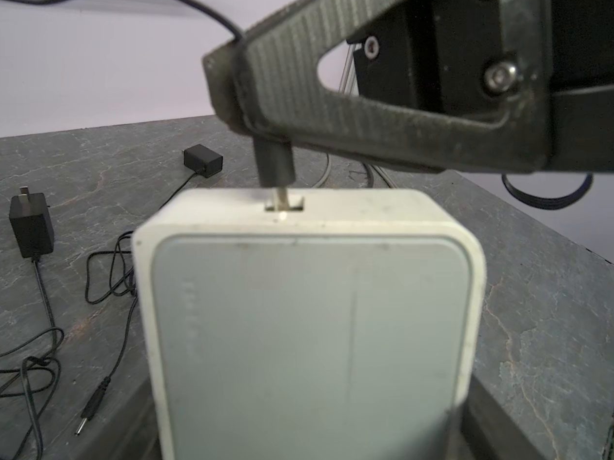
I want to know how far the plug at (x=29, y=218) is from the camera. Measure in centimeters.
Roughly 31 cm

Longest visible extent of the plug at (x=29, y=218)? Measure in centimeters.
Roughly 7 cm

